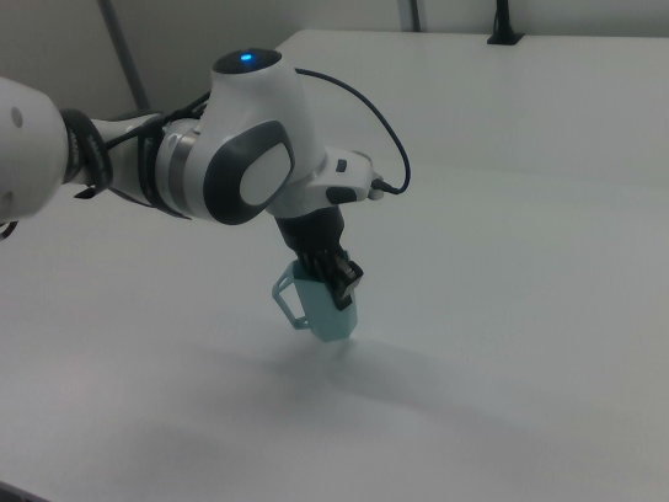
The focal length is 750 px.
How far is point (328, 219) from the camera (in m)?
0.840
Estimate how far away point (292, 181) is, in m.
0.784
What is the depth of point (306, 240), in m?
0.841
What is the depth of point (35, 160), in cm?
51.2
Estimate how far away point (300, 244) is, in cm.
84.5
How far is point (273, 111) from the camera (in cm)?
72.7
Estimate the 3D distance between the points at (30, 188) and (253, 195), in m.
0.224
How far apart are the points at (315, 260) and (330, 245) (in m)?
0.034
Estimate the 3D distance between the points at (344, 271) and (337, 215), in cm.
6.5
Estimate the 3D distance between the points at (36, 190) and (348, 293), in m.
0.473
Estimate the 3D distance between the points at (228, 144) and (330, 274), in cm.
26.8
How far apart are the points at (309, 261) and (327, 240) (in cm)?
7.1
